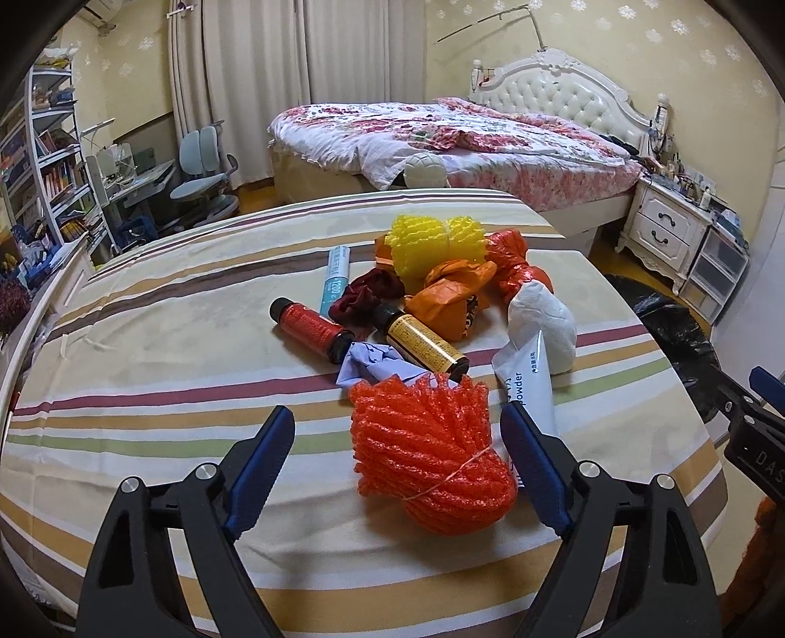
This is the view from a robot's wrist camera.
To separate the pale blue tube at (336,280) from the white paper ball by inserting the gripper between them, on which side of the pale blue tube at (336,280) does it enter in the image, left or right?
right
Which side of centre, left or right, is the only one the white paper ball is present in?
right
